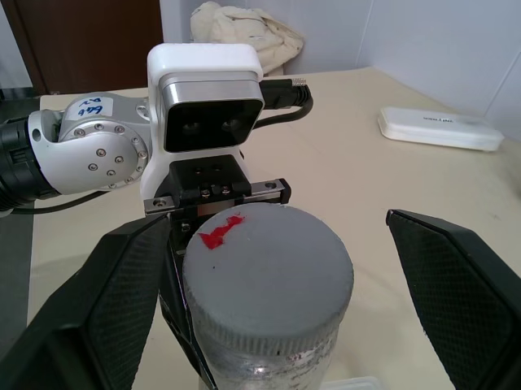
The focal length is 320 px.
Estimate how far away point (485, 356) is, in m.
0.06
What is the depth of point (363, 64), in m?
0.88
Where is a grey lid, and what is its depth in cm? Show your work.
Location: (269, 263)
Edge pixels: (184, 279), (352, 279)
Size in pixels = 352 - 184 = 168 px
Actual size ≈ 4.7 cm
Distance from the camera = focal length * actual size / size in pixels = 320 * 4.7 / 168 = 9.0 cm
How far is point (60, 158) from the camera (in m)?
0.21
